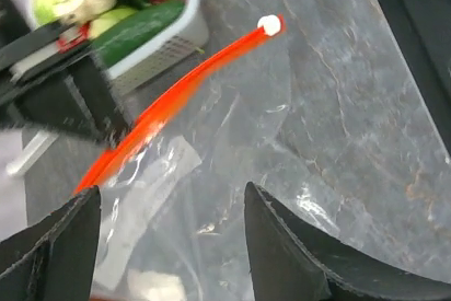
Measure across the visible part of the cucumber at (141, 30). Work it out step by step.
Real size ≈ 3.7 cm
Edge pixels: (131, 15), (148, 40)
Size in pixels = √((148 - 131)² + (40 - 15)²) = 30 px
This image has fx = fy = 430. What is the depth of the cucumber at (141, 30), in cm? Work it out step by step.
Depth = focal length × real size / size in pixels = 430 × 3.7 / 30 = 53.0 cm
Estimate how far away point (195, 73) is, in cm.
31.2
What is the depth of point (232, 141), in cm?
53.1
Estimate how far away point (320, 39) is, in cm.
47.1
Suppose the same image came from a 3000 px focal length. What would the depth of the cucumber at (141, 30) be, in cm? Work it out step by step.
Depth = focal length × real size / size in pixels = 3000 × 3.7 / 30 = 370.0 cm
